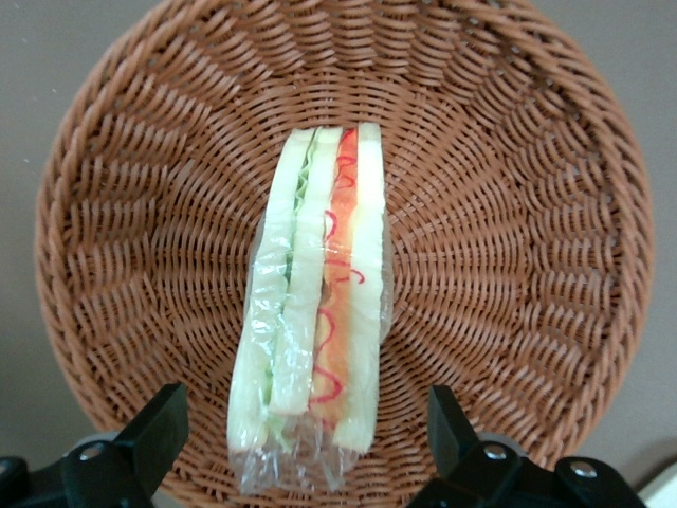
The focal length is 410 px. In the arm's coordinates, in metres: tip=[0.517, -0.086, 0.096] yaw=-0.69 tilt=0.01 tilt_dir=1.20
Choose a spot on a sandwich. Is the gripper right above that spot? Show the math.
Sandwich: pixel (316, 295)
Going straight down, the gripper lands at: (310, 390)
Error right in the picture ≈ 0.003 m
Error up in the picture ≈ 0.040 m
Picture right, in the arm's axes = (cos(yaw), sin(yaw)) = (cos(-0.69), sin(-0.69)) = (0.771, -0.637)
Picture up, in the arm's axes = (-sin(yaw), cos(yaw)) = (0.637, 0.771)
Move = error right × picture right + error up × picture up = 0.003 × (0.771, -0.637) + 0.040 × (0.637, 0.771) = (0.028, 0.029) m
Target = tip + move = (0.517, -0.086) + (0.028, 0.029) = (0.545, -0.057) m
Length of the move = √(0.028² + 0.029²) = 0.040 m
Lined up (within 0.02 m)? 0.040 ≥ 0.02, so no
